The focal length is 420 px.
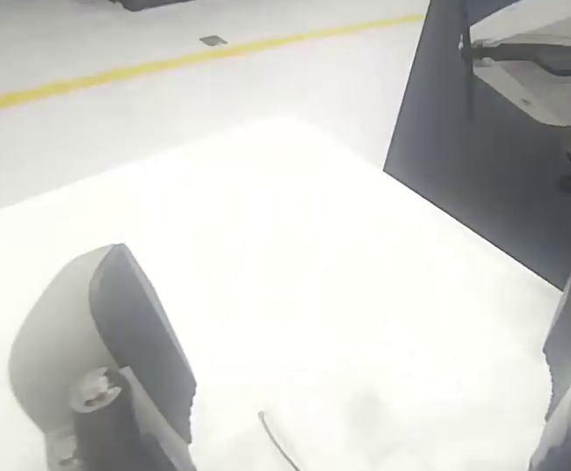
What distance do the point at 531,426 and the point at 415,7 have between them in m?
3.847

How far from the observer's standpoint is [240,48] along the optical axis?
251.6cm

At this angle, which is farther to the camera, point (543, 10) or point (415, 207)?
point (415, 207)

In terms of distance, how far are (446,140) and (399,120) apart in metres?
0.125

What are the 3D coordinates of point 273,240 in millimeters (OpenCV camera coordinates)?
(-14, 6, 528)

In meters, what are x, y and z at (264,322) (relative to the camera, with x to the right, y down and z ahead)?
(-0.021, 0.091, 0.443)

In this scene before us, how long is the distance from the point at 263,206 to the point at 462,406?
0.342m

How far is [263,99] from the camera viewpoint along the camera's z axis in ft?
7.073

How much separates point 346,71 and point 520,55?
8.266ft

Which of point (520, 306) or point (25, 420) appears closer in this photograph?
point (25, 420)

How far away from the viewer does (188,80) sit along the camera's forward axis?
220.0 cm

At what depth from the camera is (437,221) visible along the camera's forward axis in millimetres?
574

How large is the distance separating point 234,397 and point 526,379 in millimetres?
302

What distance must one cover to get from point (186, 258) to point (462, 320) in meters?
0.323

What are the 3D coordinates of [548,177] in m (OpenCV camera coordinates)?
(0.458, -0.105, 0.673)

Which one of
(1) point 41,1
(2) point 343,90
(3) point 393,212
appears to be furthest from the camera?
(1) point 41,1

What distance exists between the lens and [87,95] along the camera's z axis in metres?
2.022

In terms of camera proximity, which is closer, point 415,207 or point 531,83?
point 531,83

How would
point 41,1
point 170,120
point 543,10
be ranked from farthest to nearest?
point 41,1, point 170,120, point 543,10

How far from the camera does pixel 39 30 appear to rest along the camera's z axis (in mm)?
2410

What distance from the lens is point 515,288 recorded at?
19.37 inches

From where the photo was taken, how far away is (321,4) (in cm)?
317.9

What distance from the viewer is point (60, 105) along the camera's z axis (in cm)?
195.1
